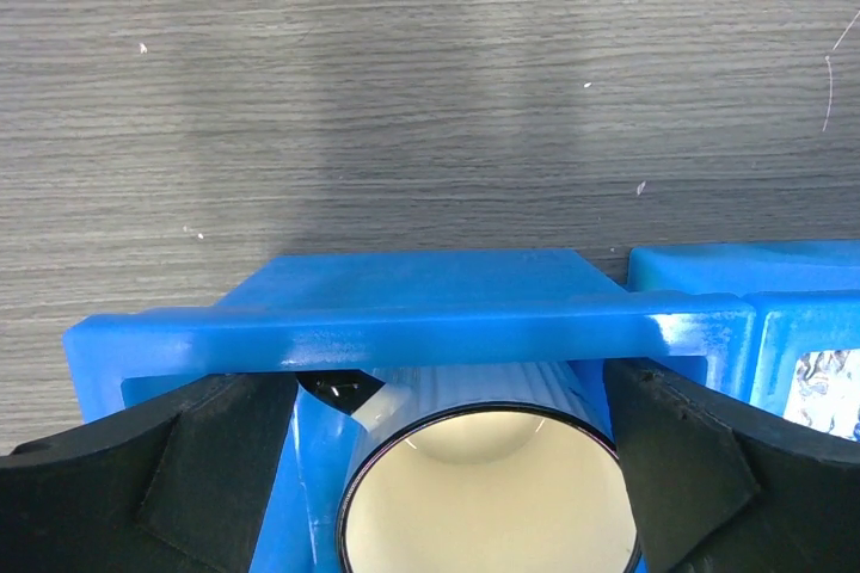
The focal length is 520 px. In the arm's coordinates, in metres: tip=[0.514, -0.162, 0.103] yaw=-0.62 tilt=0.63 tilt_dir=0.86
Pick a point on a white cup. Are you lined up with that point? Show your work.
White cup: at (487, 488)
Spot straight below the gripper: (448, 351)
Error right in the picture ≈ 0.014 m
Error up in the picture ≈ -0.058 m
Picture right, in the arm's axes = (cos(yaw), sin(yaw)) = (cos(-0.62), sin(-0.62)) = (0.814, -0.581)
Picture up, in the arm's axes = (-sin(yaw), cos(yaw)) = (0.581, 0.814)
Move = error right * picture right + error up * picture up = 0.014 * (0.814, -0.581) + (-0.058) * (0.581, 0.814) = (-0.022, -0.055) m
Goal = tip + move = (0.514, -0.162) + (-0.022, -0.055) = (0.492, -0.217) m
Distance to move = sqrt((-0.022)^2 + (-0.055)^2) = 0.059 m
Lined up (within 0.02 m)? 0.059 >= 0.02, so no
